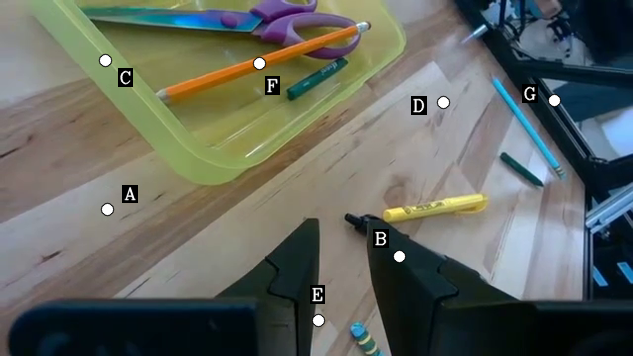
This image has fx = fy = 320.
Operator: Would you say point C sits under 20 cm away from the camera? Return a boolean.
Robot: true
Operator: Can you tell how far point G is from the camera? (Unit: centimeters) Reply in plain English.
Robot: Seen from the camera, point G lies at a depth of 53.6 cm.
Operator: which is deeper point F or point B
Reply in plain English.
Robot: Between point F and point B, the one lying at greater depth is point F.
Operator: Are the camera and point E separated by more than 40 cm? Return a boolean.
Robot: false
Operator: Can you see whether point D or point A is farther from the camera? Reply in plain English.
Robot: Of the pair point D and point A, the one farther out is point D.
